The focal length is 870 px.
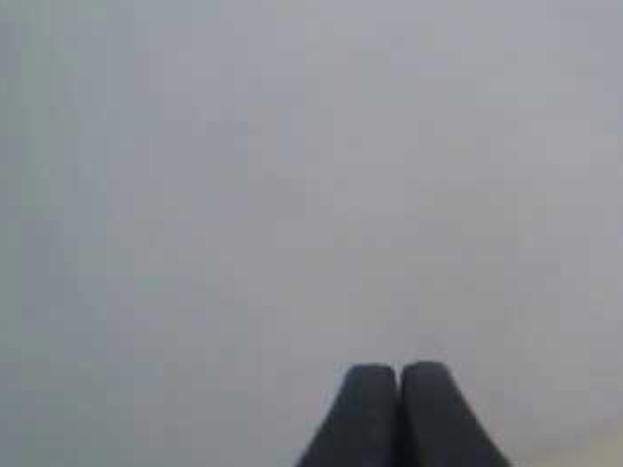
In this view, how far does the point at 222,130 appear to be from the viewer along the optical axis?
712 mm

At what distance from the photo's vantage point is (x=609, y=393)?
698 millimetres

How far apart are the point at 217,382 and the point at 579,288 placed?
0.331m

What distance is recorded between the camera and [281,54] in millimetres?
675

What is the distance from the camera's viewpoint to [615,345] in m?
0.682

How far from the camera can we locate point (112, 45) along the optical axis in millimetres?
714

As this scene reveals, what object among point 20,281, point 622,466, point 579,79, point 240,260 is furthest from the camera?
point 20,281

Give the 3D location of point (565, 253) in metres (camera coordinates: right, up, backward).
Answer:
(0.196, -0.015, -0.665)

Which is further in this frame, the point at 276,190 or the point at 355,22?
the point at 276,190

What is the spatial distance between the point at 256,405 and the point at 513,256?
0.898ft

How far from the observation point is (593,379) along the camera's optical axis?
2.287 ft

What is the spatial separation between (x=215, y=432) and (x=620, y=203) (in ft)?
1.369

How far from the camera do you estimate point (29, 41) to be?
73.3 centimetres

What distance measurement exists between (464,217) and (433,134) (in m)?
0.071

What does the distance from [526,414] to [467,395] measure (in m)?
0.051

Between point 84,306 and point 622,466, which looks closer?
point 622,466

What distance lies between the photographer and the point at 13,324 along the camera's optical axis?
2.756ft

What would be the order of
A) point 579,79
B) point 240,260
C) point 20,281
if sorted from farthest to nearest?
point 20,281 → point 240,260 → point 579,79

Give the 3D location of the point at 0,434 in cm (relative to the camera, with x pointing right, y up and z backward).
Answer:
(-29.8, -19.3, -89.6)

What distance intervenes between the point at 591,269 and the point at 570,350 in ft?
0.240

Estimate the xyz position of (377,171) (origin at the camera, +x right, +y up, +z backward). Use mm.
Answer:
(52, 49, -685)

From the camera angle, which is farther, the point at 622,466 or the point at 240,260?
the point at 240,260

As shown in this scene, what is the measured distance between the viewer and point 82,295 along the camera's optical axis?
808 millimetres
